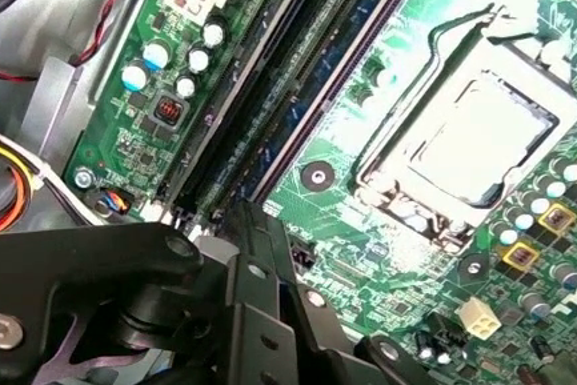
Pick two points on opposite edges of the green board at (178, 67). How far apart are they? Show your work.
Physical span ≈ 3.2 cm
Opposite edges: (125, 40), (215, 87)
Span in pixels = √((215 − 125)² + (87 − 40)²) = 102 px
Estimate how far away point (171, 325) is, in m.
0.11
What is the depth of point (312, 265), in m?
0.21
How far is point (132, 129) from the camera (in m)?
0.19
